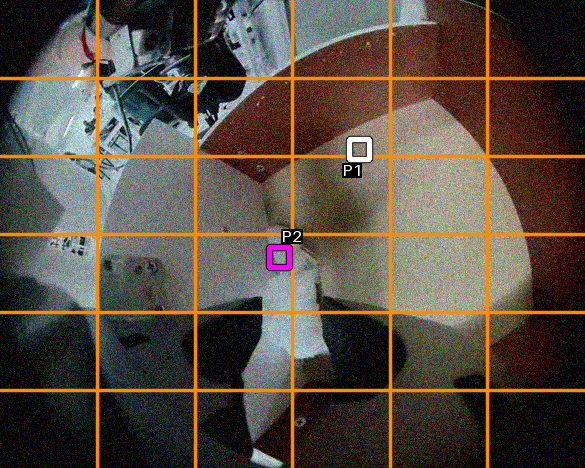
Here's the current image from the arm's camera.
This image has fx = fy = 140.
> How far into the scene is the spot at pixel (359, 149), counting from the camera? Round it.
13 cm
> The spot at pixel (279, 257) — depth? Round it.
14 cm
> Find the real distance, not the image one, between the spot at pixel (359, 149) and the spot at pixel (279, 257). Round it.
14 cm
